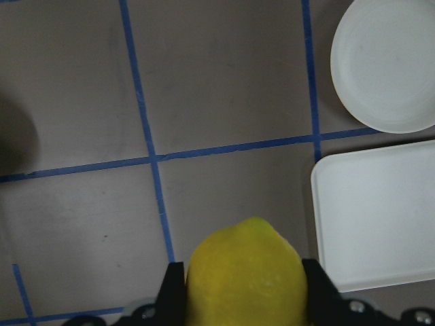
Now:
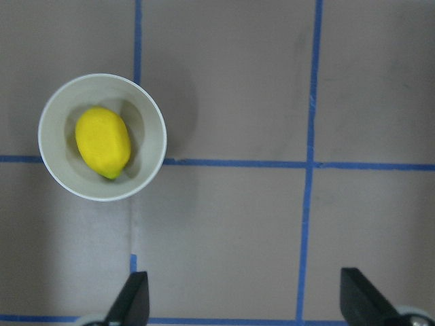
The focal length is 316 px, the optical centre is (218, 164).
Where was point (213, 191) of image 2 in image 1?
[68, 198]
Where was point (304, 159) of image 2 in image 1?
[147, 154]
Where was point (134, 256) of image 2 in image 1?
[16, 265]
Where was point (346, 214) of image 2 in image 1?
[200, 200]
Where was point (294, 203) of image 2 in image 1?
[147, 197]
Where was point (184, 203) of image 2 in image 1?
[44, 213]
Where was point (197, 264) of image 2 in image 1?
[71, 265]
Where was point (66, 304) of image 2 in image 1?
out of view
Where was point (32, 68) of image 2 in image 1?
out of view
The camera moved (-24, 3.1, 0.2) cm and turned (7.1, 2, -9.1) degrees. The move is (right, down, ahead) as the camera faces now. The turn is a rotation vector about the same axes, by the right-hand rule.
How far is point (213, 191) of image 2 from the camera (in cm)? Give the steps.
In image 1: (68, 198)
Lens distortion: small
With the camera's turn undone = (68, 198) rotated by (-7.1, -2, 9.1) degrees = (45, 213)
Disparity in x = 45 - 213 = -168 px
Pixels from centre = 45 - 218 = -173 px
Depth = (focal length × move right - pixels from centre × move ahead) / disparity = (316 × (-24) - (-173) × 0.2) / (-168) = (-7584 - (-34.6)) / (-168) = -7549.4 / (-168) = 44.9 cm
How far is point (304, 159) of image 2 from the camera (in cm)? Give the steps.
In image 1: (147, 154)
Lens distortion: small
With the camera's turn undone = (147, 154) rotated by (-7.1, -2, 9.1) degrees = (135, 181)
Disparity in x = 135 - 304 = -169 px
Pixels from centre = 135 - 218 = -83 px
Depth = (focal length × move right - pixels from centre × move ahead) / disparity = (316 × (-24) - (-83) × 0.2) / (-169) = (-7584 - (-16.6)) / (-169) = -7567.4 / (-169) = 44.8 cm
